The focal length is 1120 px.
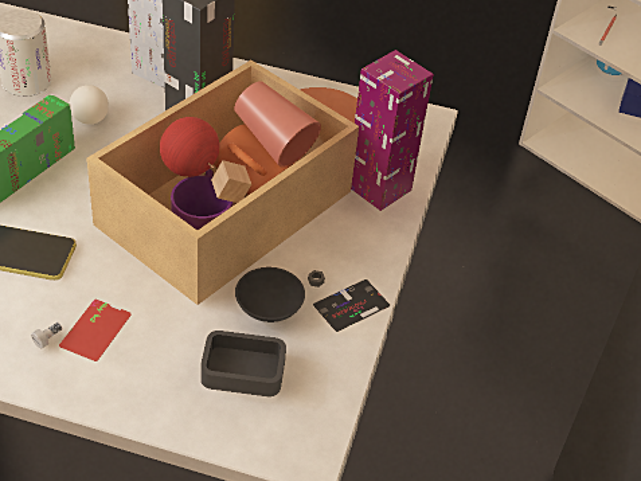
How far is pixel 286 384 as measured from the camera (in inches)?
52.48

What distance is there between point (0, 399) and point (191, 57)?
546 millimetres

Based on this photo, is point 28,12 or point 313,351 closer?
point 313,351

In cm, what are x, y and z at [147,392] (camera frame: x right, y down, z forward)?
(-20.4, 18.0, 130.9)

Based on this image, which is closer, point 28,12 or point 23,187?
point 23,187

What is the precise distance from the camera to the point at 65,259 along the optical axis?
143.4cm

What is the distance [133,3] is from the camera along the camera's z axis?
5.343 feet

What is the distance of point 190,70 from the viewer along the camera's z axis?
61.65 inches

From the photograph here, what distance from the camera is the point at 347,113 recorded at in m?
1.688

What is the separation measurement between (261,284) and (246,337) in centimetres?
10.7

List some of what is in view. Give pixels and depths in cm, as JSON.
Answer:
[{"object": "box", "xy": [196, 34], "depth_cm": 151.3}, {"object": "ball", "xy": [89, 104], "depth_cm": 159.5}, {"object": "phone", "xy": [12, 250], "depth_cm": 143.9}, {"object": "card", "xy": [351, 305], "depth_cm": 142.8}]

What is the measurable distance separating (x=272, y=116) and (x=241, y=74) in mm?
150

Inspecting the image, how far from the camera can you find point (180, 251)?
53.83 inches

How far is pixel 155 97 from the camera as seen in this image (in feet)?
5.546

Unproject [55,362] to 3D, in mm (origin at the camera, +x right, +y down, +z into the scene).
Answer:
(-317, 146, 1330)

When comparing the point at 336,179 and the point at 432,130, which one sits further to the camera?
the point at 432,130

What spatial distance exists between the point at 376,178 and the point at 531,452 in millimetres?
1011

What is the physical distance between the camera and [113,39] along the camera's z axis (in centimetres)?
178.4
